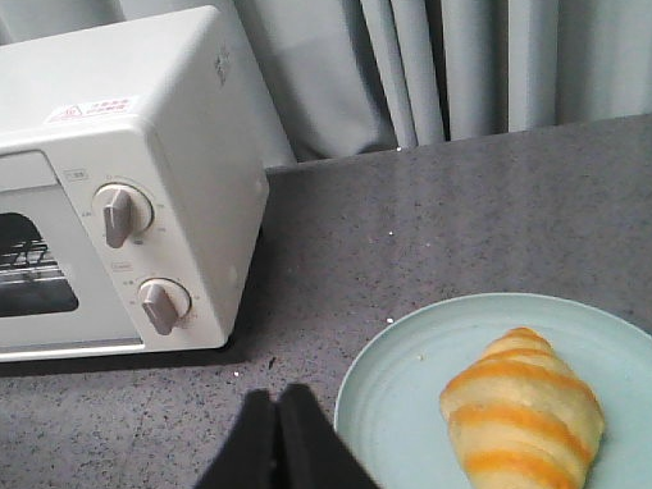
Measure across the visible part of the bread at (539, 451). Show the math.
Actual span ≈ 7.8 cm
Endpoints: (470, 480), (605, 425)
Apparent span = √((605 - 470)² + (480 - 425)²) = 146 px
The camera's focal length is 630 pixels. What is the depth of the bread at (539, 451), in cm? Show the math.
Distance from the camera = focal length × actual span / apparent span = 630 × 7.8 / 146 = 33.7 cm
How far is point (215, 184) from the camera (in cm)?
44.9
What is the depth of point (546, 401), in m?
0.330
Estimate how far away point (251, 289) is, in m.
0.537
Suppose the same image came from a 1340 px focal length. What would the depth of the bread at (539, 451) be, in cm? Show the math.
Distance from the camera = focal length × actual span / apparent span = 1340 × 7.8 / 146 = 71.6 cm
